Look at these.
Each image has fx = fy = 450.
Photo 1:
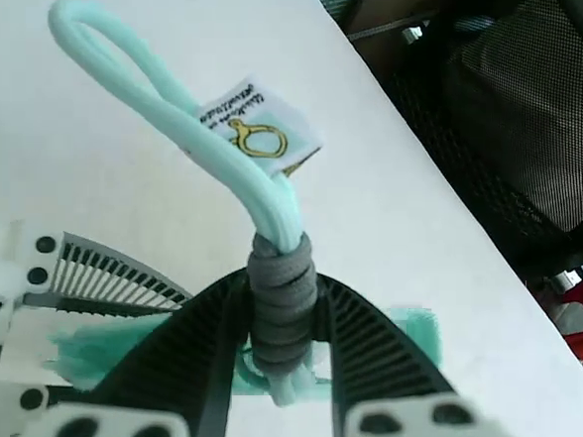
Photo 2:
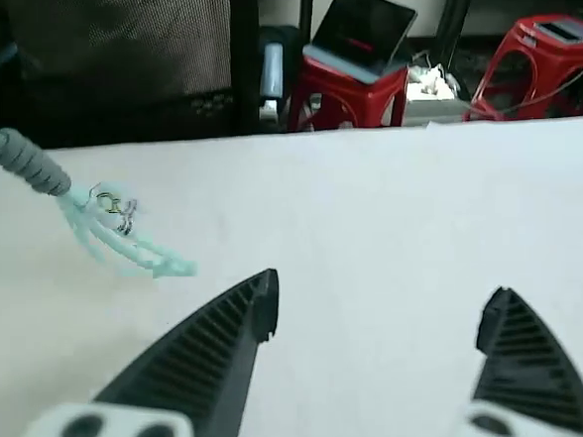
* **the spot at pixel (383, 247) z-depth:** 0.374 metres
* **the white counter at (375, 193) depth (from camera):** 0.422 metres
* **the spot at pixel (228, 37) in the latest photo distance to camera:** 0.570 metres
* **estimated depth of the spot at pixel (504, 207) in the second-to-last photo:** 0.677 metres
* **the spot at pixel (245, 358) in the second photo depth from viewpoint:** 0.110 metres
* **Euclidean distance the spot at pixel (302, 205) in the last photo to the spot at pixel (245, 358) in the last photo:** 0.302 metres
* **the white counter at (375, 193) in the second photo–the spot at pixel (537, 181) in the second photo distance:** 0.171 metres
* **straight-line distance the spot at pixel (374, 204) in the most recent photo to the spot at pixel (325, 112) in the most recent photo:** 1.009 metres
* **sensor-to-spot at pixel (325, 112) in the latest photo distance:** 1.370 metres
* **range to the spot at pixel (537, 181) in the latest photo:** 0.445 metres
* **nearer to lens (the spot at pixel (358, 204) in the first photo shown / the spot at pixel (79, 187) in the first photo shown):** the spot at pixel (79, 187) in the first photo shown
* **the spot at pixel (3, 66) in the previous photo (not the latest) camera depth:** 0.372 metres
